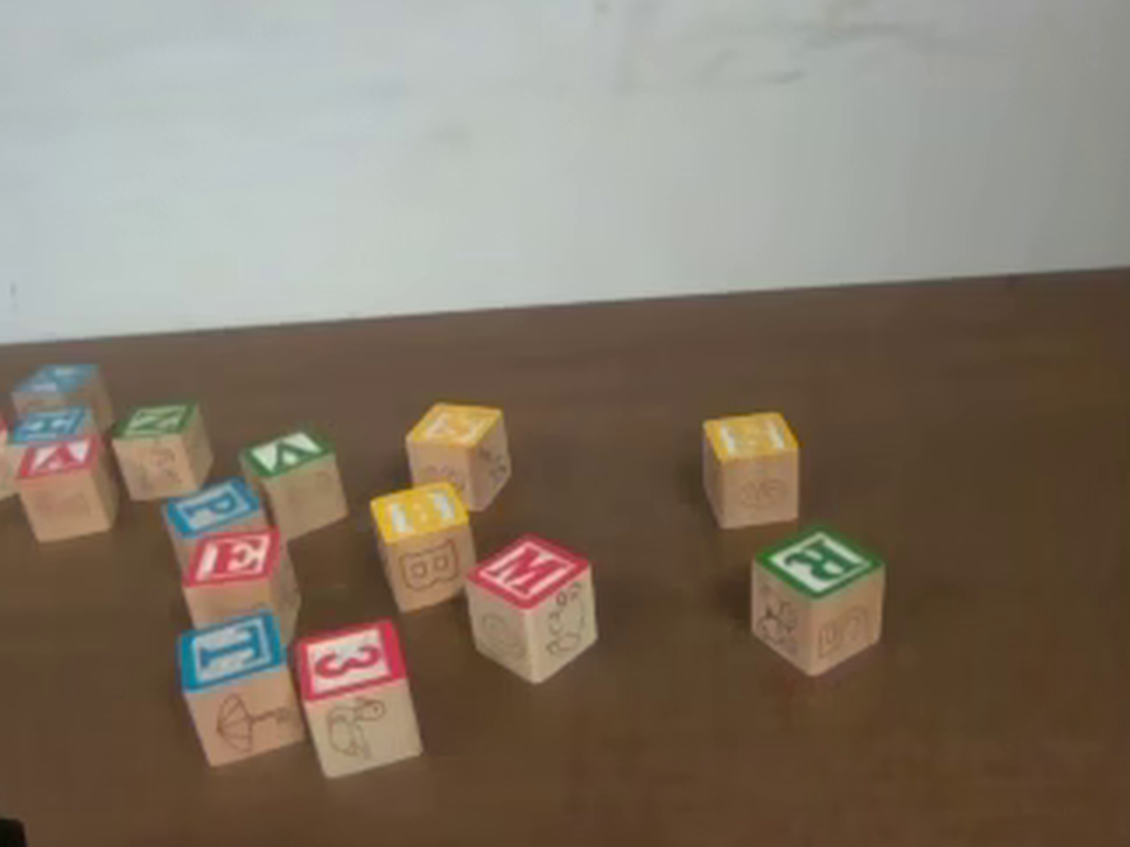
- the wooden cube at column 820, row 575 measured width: 3.8 cm
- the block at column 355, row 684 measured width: 3.0 cm
